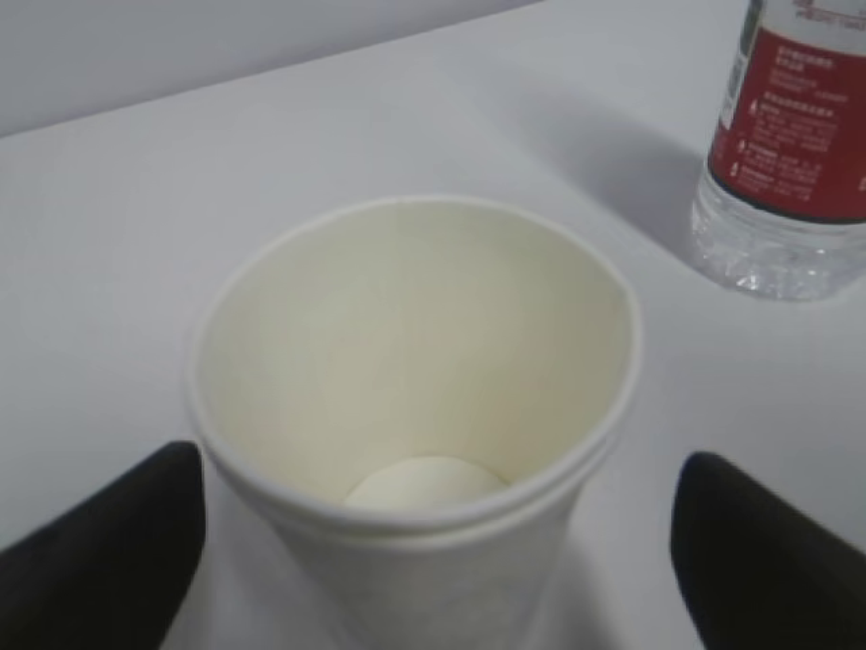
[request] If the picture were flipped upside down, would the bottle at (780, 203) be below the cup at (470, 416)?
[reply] yes
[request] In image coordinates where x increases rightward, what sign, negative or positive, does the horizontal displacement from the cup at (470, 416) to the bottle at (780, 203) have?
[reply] positive
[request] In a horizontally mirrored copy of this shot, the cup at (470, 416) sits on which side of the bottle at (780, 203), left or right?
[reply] right
